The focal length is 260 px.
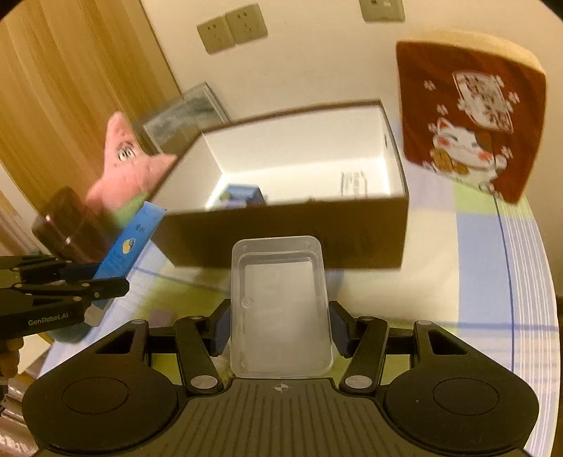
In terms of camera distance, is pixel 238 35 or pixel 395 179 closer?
pixel 395 179

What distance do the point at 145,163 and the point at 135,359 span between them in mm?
485

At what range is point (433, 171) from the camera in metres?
0.384

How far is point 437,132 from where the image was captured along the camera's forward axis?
12.96 inches

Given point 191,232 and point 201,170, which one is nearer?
point 191,232

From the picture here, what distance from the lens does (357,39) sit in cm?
40.2

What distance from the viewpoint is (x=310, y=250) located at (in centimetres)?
15.2

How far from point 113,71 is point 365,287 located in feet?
2.211

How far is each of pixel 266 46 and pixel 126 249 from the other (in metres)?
0.527

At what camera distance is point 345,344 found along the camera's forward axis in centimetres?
9.9

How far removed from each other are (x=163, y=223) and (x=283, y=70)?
0.451 metres

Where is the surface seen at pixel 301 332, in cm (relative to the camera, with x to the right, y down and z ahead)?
(1.1, 4.6, 13.1)

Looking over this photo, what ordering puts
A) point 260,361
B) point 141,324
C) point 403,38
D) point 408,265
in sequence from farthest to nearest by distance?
1. point 403,38
2. point 408,265
3. point 260,361
4. point 141,324

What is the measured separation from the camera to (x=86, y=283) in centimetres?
17.1

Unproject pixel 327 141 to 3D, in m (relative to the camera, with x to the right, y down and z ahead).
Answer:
(0.084, -0.182, 0.439)

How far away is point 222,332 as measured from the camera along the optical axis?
10.9 cm

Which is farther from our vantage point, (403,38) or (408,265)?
(403,38)

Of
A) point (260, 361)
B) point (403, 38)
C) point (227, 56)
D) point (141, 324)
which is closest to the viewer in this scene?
point (141, 324)

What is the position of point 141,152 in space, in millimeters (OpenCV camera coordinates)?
(-293, -192, 475)

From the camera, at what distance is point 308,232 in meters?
0.275

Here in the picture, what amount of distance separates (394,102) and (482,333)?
49.3 cm

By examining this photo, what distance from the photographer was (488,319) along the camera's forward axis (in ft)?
0.718

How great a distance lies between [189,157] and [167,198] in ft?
0.323
